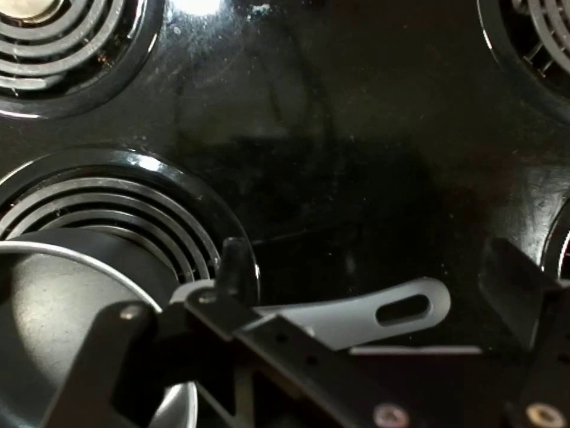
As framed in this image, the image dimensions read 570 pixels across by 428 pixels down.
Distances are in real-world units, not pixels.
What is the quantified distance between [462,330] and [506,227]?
0.309ft

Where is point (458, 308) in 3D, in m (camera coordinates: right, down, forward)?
(0.146, 0.080, 0.367)

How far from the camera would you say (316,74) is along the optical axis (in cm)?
33.1

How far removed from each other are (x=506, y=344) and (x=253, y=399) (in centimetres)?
34.7

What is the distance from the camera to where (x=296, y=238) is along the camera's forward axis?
348 millimetres

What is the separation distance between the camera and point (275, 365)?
0.274 feet

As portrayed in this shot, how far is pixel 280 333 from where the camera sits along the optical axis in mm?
92

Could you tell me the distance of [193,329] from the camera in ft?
0.37

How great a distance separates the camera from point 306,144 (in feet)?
1.11

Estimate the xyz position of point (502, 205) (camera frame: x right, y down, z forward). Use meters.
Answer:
(0.178, -0.007, 0.356)

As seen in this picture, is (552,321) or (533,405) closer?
(533,405)

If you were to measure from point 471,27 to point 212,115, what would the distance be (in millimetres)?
209

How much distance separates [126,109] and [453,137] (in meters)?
0.25

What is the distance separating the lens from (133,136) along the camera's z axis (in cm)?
32.8

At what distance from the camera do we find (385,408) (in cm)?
7.0

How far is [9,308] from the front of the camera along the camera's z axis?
323 mm

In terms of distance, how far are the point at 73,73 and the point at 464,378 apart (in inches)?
12.77

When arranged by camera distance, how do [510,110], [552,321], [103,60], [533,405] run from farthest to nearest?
[510,110]
[103,60]
[552,321]
[533,405]

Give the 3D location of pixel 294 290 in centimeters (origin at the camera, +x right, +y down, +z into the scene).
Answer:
(0.8, 6.2, 35.3)

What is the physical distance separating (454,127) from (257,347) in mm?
306

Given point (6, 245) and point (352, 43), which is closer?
point (6, 245)

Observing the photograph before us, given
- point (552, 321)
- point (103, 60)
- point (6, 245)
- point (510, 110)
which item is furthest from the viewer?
point (510, 110)

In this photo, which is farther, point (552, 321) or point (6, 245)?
point (6, 245)
